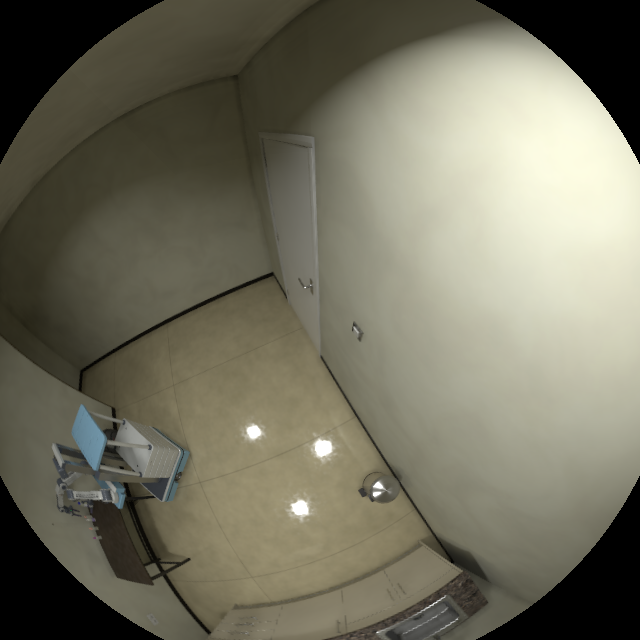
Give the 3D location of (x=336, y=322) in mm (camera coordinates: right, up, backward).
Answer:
(108, -16, -1394)

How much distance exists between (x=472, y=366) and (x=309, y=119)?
1.07m

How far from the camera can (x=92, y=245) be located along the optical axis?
1268mm

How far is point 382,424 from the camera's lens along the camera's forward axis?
4.442ft

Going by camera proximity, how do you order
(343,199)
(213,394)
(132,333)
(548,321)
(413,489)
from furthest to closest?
(132,333)
(213,394)
(413,489)
(343,199)
(548,321)

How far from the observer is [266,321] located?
2.63m

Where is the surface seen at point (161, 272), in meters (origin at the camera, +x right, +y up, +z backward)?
(-1.939, 0.581, -2.079)

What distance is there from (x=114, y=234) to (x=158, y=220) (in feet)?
1.83

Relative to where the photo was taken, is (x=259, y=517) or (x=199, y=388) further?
(x=199, y=388)

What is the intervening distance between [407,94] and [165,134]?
2117 millimetres

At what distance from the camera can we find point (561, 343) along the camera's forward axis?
0.708 ft

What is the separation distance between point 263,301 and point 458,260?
8.662ft

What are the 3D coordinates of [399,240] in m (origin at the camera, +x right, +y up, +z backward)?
(0.233, 0.233, -0.569)

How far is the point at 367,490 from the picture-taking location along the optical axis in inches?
53.61

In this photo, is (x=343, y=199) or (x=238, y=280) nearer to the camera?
(x=343, y=199)

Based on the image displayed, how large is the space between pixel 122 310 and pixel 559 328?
362.1cm

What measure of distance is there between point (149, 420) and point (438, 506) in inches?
119.50

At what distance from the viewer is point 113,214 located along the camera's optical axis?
4.098 feet

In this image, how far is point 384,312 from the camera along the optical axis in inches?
32.08

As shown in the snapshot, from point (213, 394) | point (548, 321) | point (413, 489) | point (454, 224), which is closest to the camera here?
point (548, 321)

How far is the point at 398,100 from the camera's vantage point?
0.29 metres

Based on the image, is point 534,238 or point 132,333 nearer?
point 534,238

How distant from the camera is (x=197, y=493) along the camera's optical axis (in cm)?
142.7
